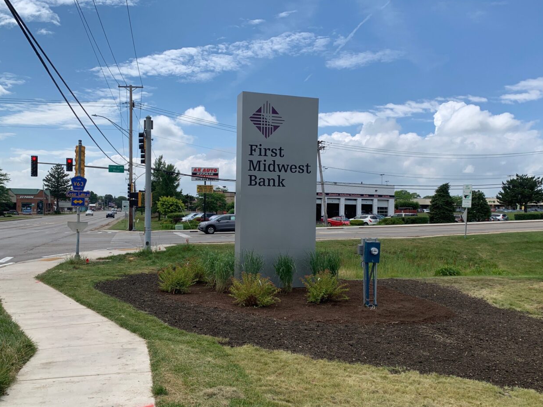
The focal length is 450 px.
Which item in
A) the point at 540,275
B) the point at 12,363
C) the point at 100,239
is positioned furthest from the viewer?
the point at 100,239

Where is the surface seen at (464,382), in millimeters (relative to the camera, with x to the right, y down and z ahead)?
(2036, 1889, 4717)

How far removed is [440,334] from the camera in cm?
641

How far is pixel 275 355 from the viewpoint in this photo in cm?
528

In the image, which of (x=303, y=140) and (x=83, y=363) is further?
(x=303, y=140)

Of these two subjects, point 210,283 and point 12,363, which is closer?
point 12,363

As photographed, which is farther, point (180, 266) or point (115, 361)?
point (180, 266)

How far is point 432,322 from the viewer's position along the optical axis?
23.2 feet

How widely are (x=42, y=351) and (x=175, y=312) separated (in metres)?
2.47

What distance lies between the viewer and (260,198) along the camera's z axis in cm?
1001

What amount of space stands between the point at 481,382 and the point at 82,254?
57.3 feet

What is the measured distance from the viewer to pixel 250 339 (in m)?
5.94

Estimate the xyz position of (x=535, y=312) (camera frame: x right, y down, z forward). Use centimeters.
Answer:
(473, 195, 805)

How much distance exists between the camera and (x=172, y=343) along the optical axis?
557cm

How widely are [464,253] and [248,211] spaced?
1756cm

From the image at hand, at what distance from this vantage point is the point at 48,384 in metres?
4.21

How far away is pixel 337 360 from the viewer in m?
5.24

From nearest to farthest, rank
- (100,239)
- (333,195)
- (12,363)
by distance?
1. (12,363)
2. (100,239)
3. (333,195)

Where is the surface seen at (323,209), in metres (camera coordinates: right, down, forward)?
(6.39, 0.79, 55.10)

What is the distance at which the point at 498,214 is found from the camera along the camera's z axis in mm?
68359

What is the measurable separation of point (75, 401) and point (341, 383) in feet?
8.12

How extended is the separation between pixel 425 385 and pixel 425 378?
245 mm

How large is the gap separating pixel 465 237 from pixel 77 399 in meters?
27.2
